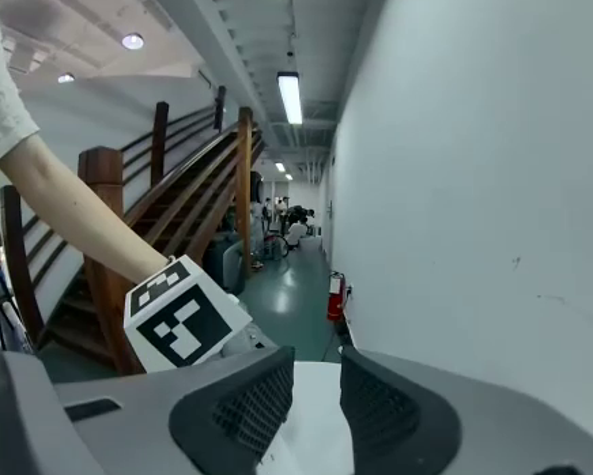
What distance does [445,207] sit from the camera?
16.75 inches

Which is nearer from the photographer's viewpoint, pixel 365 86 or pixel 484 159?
pixel 484 159

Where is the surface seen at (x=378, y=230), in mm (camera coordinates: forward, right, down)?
(966, 405, -36)

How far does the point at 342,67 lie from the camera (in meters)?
1.774

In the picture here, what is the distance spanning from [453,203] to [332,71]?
2.256 meters

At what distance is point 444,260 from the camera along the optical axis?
0.425 meters

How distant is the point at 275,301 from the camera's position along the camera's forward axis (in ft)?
7.432

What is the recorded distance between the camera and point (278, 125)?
3236 mm

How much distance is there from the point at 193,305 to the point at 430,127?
0.672 meters

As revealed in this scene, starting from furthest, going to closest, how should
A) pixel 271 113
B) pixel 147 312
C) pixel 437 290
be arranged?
pixel 271 113
pixel 437 290
pixel 147 312

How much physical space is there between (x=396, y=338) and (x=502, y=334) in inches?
19.61

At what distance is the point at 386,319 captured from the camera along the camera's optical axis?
786 millimetres

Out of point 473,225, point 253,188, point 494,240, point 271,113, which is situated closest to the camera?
point 494,240

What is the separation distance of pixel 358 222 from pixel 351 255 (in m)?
0.310

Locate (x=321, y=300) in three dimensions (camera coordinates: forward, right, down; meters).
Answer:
(2.279, 0.281, 0.719)

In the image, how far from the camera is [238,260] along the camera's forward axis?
7.562 ft

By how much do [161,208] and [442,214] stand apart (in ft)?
8.327

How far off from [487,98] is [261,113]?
3.071m

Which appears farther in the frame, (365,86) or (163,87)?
(163,87)

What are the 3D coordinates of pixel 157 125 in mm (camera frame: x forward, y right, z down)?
(2608, -2079, -1645)

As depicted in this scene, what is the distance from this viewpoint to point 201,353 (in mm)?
138

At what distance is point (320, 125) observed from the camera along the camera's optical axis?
2953mm

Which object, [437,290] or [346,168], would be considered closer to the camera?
[437,290]
